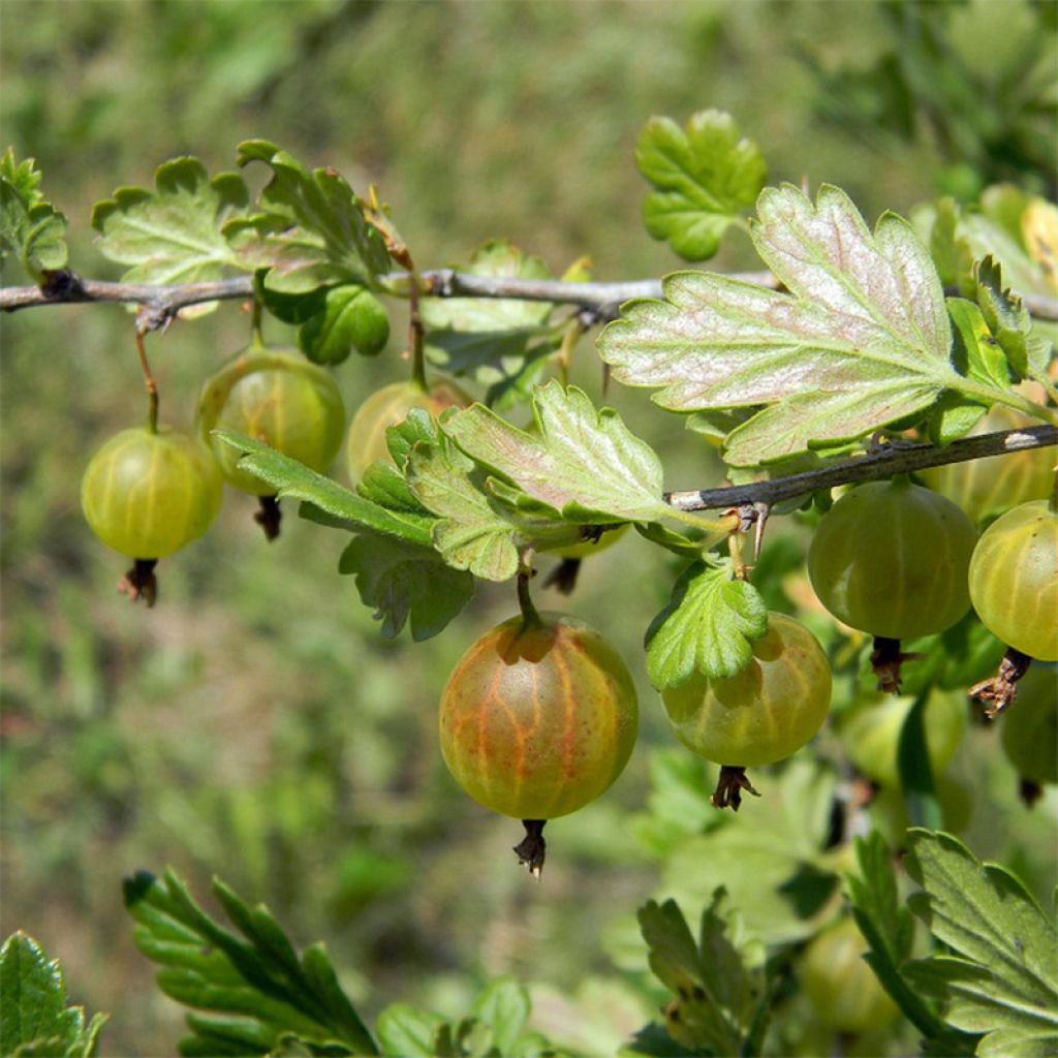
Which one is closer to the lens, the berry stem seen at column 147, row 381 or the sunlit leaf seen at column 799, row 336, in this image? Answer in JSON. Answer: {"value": "sunlit leaf"}
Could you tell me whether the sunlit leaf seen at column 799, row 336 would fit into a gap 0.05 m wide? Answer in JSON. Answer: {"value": true}
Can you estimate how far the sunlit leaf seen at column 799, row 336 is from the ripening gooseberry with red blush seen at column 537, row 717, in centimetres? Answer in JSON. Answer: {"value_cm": 3.8}
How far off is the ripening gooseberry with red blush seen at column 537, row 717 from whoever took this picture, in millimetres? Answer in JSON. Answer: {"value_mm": 169}
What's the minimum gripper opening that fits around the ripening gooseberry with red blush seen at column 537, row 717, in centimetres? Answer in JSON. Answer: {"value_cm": 1.7}
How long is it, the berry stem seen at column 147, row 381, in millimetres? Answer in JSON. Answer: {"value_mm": 12}
